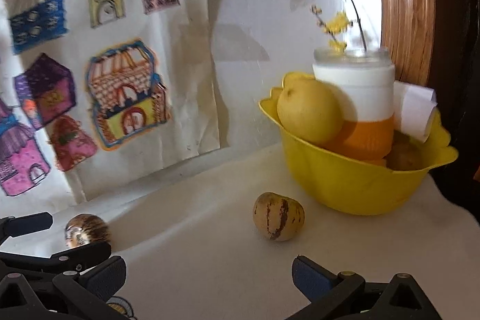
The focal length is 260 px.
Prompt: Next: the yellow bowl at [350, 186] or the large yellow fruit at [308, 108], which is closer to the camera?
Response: the large yellow fruit

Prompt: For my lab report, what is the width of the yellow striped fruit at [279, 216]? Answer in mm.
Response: 48 millimetres

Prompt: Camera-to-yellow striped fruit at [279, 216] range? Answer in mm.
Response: 220 millimetres

